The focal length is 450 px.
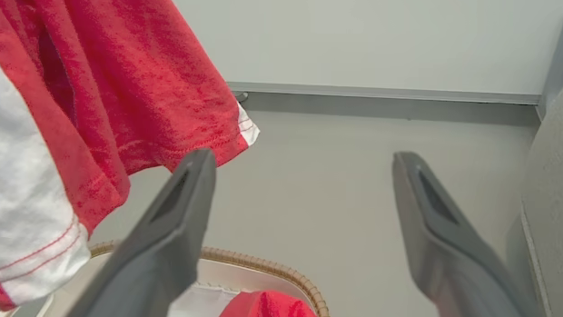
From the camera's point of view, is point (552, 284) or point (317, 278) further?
point (317, 278)

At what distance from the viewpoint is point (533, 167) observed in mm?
486

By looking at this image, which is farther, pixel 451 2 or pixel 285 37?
pixel 285 37

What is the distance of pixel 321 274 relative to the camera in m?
0.61

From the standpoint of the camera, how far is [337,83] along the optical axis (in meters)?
0.79

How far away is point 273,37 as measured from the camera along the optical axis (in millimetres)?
753

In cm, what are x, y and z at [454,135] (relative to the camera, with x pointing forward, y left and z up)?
(77.6, -30.2, 4.0)

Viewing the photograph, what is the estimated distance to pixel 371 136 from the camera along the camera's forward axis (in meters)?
0.80

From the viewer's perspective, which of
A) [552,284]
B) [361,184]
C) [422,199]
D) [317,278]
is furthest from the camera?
[361,184]

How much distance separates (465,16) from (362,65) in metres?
0.18

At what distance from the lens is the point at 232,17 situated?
0.74 metres

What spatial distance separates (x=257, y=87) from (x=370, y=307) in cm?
44.2

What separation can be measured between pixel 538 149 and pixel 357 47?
0.35 metres

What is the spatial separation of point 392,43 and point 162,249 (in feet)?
2.28

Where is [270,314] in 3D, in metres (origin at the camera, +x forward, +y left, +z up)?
(0.367, 0.009, -0.125)

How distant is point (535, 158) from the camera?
48.3cm

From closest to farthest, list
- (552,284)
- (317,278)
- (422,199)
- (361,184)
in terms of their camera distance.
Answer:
(422,199) → (552,284) → (317,278) → (361,184)

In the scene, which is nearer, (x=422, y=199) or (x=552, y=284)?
(x=422, y=199)

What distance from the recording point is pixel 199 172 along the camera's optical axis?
0.330 ft

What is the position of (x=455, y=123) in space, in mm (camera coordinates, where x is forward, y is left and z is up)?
(801, -314, 64)

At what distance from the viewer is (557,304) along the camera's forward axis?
1.312 feet

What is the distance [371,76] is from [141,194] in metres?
0.44

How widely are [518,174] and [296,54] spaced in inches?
16.09
